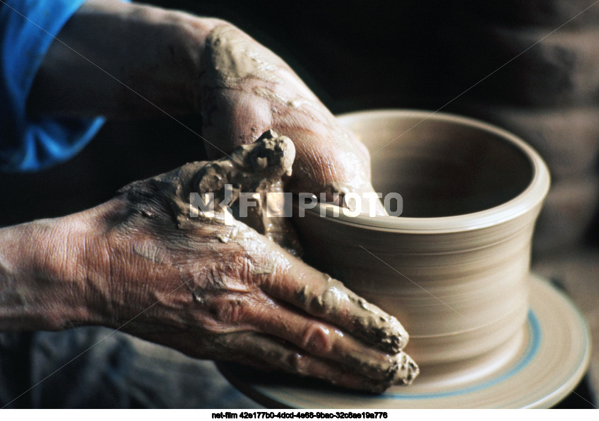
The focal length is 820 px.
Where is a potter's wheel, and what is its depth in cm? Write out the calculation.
Location: (462, 387)
Edge pixels: (249, 396), (587, 348)
Apparent span = √((587 − 249)² + (396 − 348)²) = 341 px
Physical span ≈ 20.9 cm
Distance = focal length × physical span / apparent span = 820 × 20.9 / 341 = 50.3 cm
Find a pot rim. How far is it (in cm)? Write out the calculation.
Location: (460, 220)
Edge pixels: (305, 209), (548, 179)
Apparent span = √((548 − 305)² + (209 − 179)²) = 245 px
Physical span ≈ 14.1 cm
Distance = focal length × physical span / apparent span = 820 × 14.1 / 245 = 47.2 cm
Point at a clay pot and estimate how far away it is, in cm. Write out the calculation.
Location: (440, 232)
Edge pixels: (424, 111), (456, 361)
Apparent span = √((456 − 424)² + (361 − 111)²) = 252 px
Physical span ≈ 15.0 cm
Distance = focal length × physical span / apparent span = 820 × 15.0 / 252 = 48.8 cm
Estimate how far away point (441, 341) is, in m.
0.490
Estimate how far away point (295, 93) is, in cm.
52.4
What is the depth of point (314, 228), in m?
0.480
